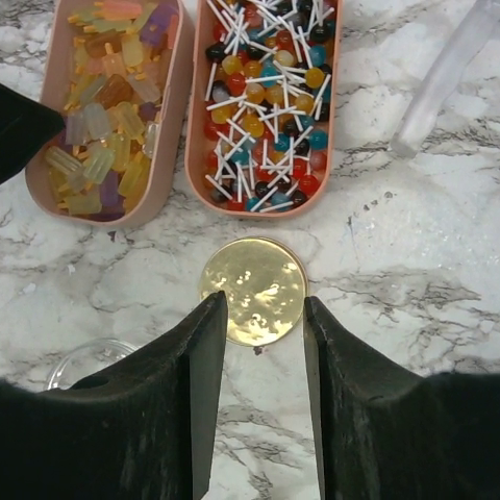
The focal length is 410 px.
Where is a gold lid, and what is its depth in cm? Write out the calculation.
Position in the image: (260, 276)
Opposite edges: (227, 245), (286, 333)
Size in the image = sqrt((286 - 227)**2 + (333 - 245)**2) = 106 px
Real size ~ 8.0 cm
Depth = focal length * real size / size in the image = 410 * 8.0 / 106 = 30.9 cm
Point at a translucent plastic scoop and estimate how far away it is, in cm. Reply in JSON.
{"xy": [474, 31], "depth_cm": 28.7}
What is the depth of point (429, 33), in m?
0.310
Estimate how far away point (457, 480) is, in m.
0.030
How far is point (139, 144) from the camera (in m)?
0.307
